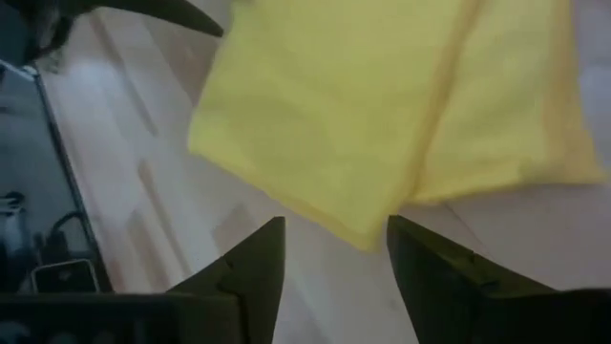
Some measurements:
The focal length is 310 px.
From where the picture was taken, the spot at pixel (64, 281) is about 26.8 centimeters away.
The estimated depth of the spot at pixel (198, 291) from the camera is 5.7 centimeters.
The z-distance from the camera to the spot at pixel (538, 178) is 11.7 centimeters.
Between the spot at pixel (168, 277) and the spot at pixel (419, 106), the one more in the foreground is the spot at pixel (419, 106).
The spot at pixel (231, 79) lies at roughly 18.4 centimeters from the camera.
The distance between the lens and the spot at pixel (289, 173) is 16.9 centimeters.
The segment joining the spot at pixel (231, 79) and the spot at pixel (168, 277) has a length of 16.4 centimeters.
